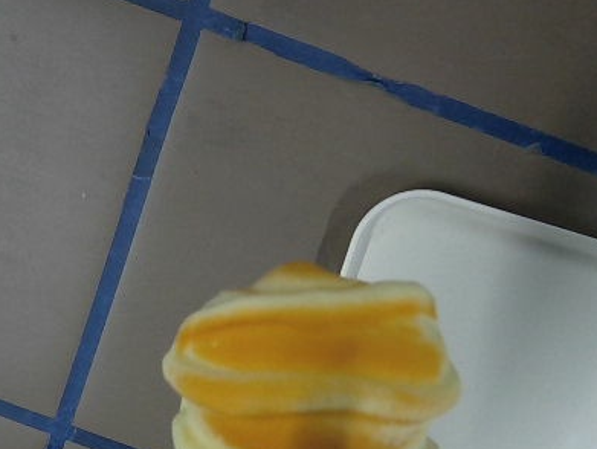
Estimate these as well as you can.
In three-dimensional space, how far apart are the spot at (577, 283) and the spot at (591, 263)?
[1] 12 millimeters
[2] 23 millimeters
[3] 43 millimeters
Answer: 1
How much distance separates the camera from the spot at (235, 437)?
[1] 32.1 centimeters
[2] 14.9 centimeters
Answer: 2
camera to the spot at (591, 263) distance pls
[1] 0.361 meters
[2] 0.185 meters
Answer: 1
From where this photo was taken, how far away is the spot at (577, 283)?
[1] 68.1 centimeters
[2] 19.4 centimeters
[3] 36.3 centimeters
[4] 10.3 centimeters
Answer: 3
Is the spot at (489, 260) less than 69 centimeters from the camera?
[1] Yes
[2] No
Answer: 1
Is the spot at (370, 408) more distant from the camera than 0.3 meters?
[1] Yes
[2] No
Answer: 2
